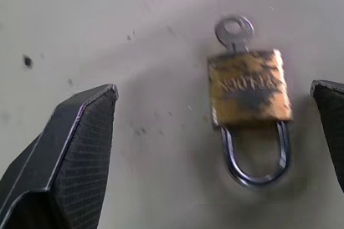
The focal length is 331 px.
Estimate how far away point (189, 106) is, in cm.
10.8
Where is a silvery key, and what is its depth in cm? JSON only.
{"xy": [234, 34], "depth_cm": 11.3}
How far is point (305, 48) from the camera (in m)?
0.108
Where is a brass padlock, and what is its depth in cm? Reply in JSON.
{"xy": [249, 99], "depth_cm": 9.7}
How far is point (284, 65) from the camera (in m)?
0.107
